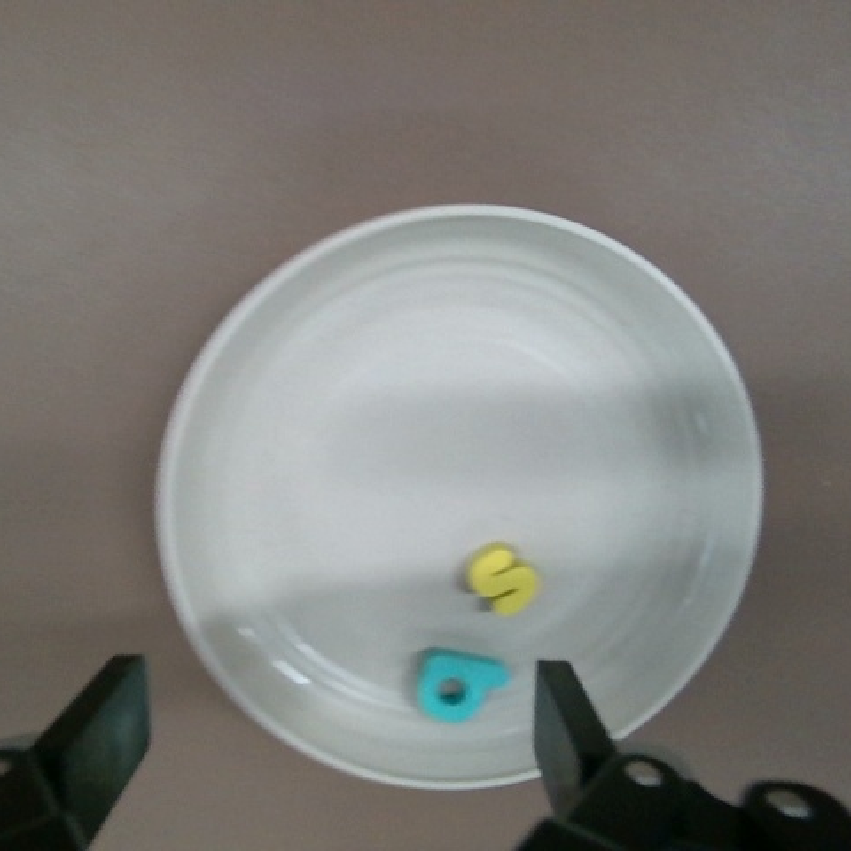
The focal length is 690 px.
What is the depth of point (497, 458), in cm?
23.9
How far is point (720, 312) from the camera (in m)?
0.240
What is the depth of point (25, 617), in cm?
24.8
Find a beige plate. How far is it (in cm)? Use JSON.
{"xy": [355, 355], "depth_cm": 23.0}
